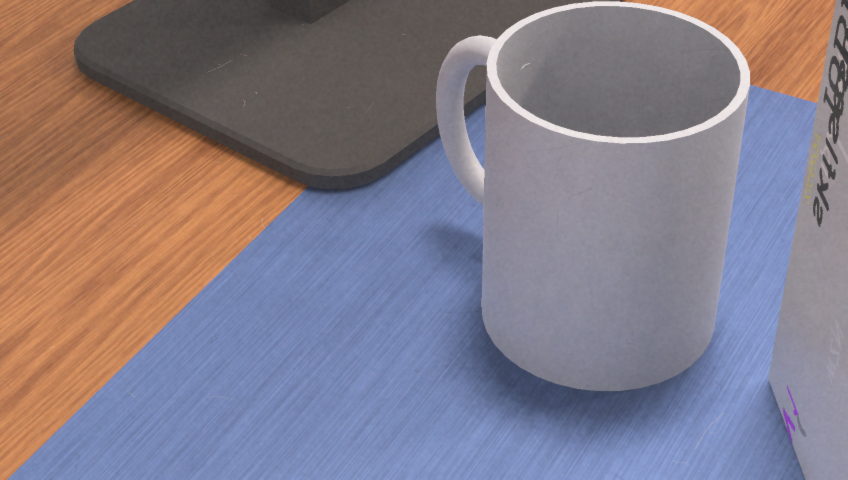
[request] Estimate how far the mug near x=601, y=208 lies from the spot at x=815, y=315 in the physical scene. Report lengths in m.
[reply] ~0.072 metres
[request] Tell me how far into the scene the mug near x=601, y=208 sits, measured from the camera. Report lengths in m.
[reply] ~0.477 metres
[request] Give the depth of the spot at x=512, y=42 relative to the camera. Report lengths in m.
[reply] ~0.512 metres
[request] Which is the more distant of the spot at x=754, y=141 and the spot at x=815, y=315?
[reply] The spot at x=754, y=141
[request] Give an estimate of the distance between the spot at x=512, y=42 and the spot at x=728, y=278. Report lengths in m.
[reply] ~0.128 metres
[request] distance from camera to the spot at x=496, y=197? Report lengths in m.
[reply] ~0.505 metres
